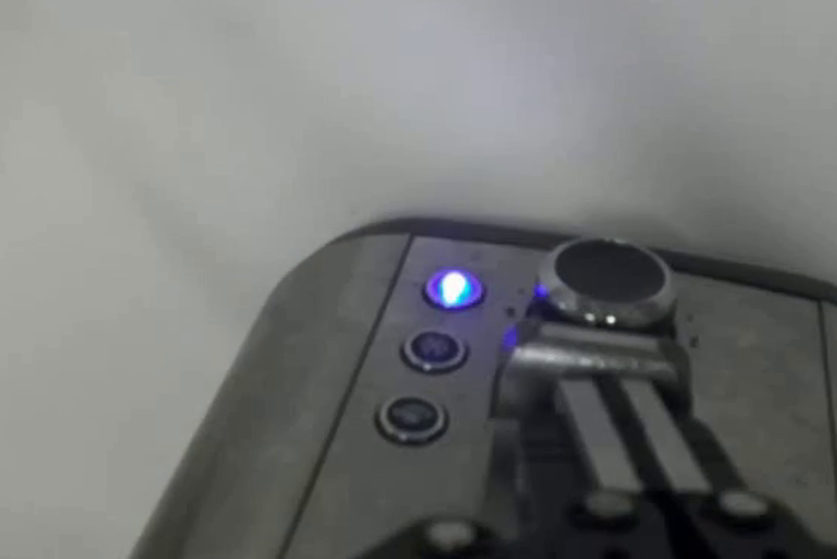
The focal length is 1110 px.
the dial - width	0.9 in
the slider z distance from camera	6.8 in
